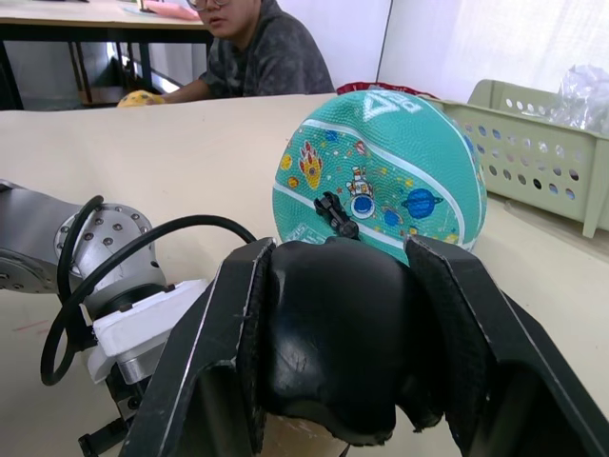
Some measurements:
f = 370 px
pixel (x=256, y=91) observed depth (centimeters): 104.3
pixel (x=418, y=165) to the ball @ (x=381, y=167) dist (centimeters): 2.6
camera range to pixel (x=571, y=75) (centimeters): 56.6
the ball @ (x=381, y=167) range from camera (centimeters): 26.2
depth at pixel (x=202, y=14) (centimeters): 99.1
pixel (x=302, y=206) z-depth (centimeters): 29.7
